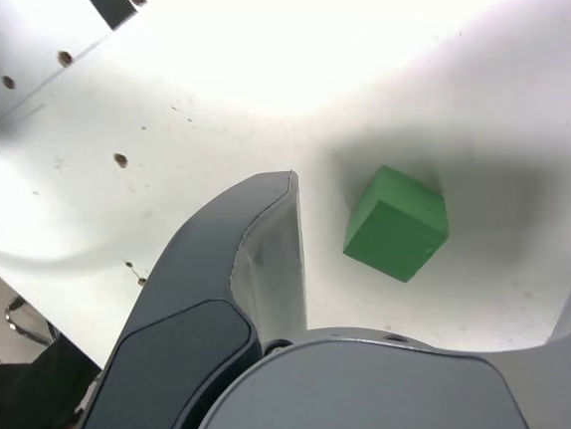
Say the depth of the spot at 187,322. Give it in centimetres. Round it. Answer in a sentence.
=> In this image, the depth of the spot at 187,322 is roughly 7cm.
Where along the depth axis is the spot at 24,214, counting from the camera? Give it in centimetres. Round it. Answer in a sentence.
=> From the viewpoint of this photo, the spot at 24,214 is 32cm away.
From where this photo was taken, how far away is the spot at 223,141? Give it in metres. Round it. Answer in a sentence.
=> Measured from the camera, the spot at 223,141 is 0.23m away.
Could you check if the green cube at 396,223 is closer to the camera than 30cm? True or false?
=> true
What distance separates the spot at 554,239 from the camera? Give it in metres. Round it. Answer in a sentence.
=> From the lens, the spot at 554,239 is about 0.22m away.
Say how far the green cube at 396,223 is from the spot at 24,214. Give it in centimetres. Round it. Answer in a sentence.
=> Measured point to point, the green cube at 396,223 and the spot at 24,214 are 30cm apart.
